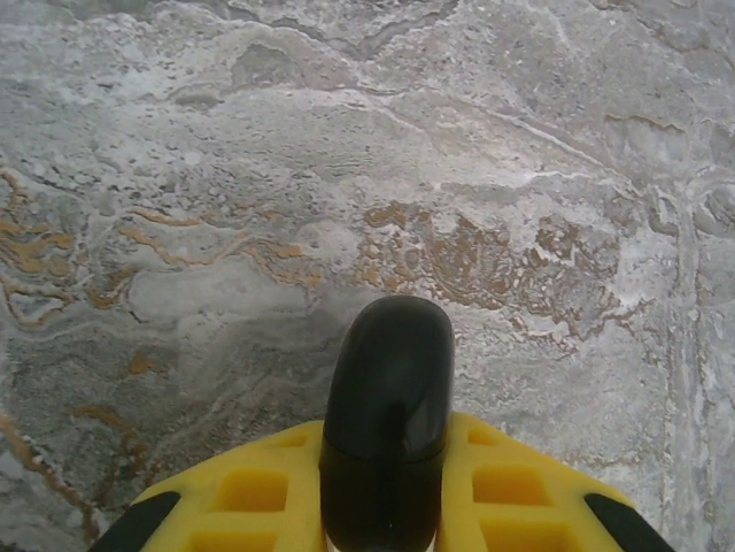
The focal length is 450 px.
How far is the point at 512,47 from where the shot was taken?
0.528 feet

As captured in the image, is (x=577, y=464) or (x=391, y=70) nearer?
(x=391, y=70)

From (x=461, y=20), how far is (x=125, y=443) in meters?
0.155

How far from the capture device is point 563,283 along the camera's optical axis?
0.537ft

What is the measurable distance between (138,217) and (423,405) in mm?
71

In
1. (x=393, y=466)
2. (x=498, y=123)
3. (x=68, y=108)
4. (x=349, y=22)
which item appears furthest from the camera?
(x=498, y=123)

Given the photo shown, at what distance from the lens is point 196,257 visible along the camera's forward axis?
0.101 m

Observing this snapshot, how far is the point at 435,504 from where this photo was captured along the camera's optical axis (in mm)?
70

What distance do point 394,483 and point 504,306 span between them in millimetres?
92

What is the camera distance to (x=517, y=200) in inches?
6.12

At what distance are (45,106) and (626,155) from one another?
8.00 inches

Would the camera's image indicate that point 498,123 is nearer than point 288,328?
No

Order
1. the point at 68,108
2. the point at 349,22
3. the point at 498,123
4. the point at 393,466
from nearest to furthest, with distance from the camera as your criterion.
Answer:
1. the point at 393,466
2. the point at 68,108
3. the point at 349,22
4. the point at 498,123

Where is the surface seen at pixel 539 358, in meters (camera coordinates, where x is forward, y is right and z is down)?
(0.154, 0.057, 0.028)

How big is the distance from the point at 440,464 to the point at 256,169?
0.078 meters

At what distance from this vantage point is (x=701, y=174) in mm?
225

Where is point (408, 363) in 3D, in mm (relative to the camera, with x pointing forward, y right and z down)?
(73, 6, 14)

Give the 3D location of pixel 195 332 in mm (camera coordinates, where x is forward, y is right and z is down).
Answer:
(100, -39, 12)

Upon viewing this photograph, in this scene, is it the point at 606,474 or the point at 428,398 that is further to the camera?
the point at 606,474

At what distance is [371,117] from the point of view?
0.128 meters

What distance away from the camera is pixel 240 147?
10.8 centimetres

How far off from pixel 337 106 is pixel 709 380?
0.214 meters

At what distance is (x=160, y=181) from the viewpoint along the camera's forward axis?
98 mm
